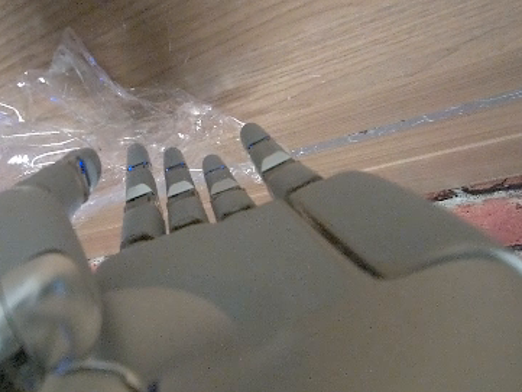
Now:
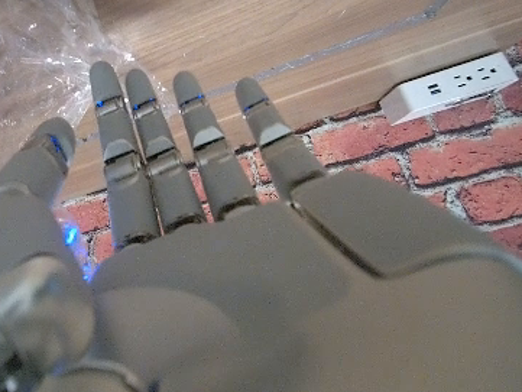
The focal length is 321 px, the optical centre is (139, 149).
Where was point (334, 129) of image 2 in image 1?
[471, 204]
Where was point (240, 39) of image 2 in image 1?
[368, 81]
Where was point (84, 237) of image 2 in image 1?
hidden
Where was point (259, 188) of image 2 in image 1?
hidden
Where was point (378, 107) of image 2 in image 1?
out of view
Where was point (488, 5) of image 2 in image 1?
out of view
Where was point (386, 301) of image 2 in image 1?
on the gripper
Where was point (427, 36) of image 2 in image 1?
out of view
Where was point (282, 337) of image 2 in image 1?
on the gripper
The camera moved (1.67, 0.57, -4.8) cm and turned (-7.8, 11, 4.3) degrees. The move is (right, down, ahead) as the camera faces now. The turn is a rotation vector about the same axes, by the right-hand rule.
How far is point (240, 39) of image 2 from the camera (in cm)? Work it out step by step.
Same point in image 1: (368, 81)
Lens distortion: small, but non-square pixels can throw off triangulation
Depth ≈ 27.8 cm
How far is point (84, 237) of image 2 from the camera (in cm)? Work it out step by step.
Same point in image 1: hidden, so can't triangulate
Depth ≈ 64.6 cm
